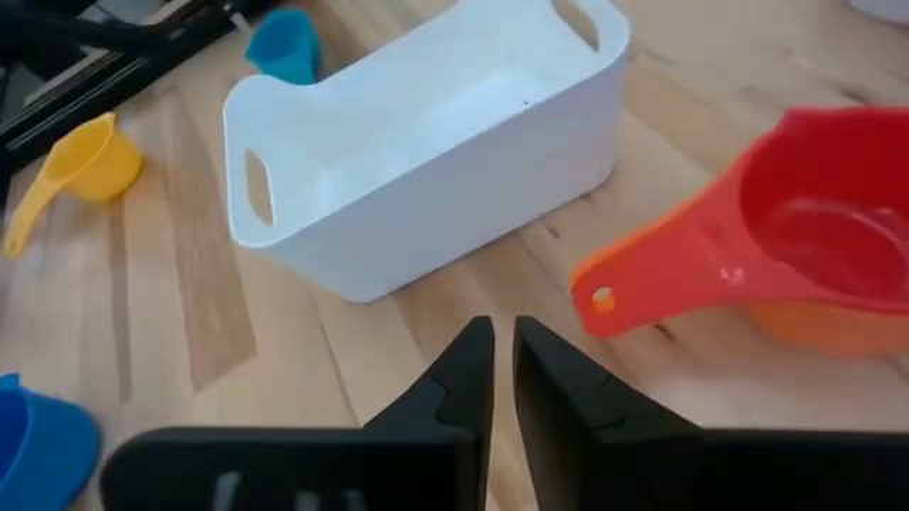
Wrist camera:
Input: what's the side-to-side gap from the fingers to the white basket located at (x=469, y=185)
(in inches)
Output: left by 0.3 in
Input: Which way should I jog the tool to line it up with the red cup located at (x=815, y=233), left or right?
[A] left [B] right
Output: B
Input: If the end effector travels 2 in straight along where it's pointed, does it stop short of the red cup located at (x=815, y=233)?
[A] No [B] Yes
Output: B
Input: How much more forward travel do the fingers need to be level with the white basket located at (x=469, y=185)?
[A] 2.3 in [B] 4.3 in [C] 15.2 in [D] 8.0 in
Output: B
